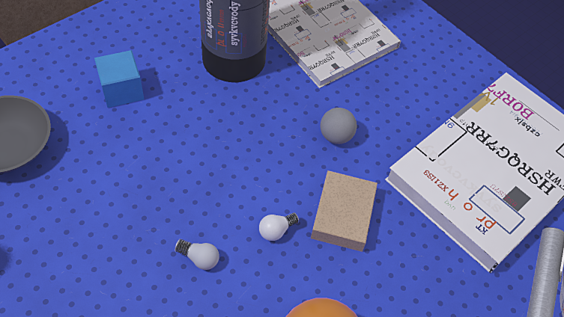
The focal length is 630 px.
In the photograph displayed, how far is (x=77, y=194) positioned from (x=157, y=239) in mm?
98

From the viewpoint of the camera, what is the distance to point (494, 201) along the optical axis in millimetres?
643

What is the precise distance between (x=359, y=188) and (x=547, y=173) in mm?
204

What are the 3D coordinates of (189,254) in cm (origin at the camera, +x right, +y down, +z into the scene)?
(-8.8, 9.1, 59.6)

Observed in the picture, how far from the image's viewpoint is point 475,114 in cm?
70.4

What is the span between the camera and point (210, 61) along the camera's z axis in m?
0.721

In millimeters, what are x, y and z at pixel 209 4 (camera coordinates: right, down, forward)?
(-75, -159, 647)

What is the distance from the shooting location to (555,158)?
678mm

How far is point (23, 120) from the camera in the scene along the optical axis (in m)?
0.677

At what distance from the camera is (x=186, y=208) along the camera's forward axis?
64.1 centimetres

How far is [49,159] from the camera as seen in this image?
662mm

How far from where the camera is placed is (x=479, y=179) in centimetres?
65.6

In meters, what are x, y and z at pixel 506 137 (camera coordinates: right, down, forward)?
(0.247, -0.023, 0.689)

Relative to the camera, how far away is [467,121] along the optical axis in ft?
2.289
